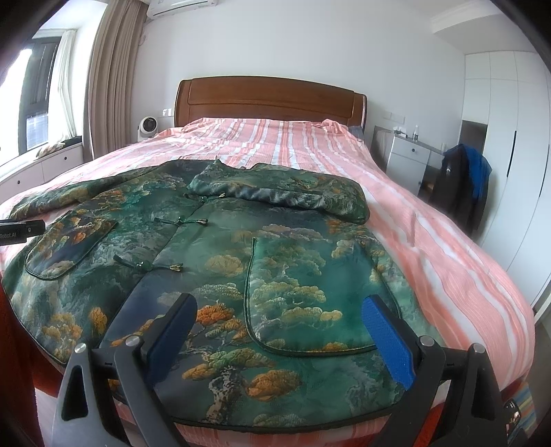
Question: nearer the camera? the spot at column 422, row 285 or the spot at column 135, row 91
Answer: the spot at column 422, row 285

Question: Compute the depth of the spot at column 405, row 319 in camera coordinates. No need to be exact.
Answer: 15 cm

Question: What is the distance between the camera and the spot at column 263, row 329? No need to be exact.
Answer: 14 cm

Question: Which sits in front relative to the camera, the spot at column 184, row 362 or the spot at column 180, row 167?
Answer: the spot at column 184, row 362

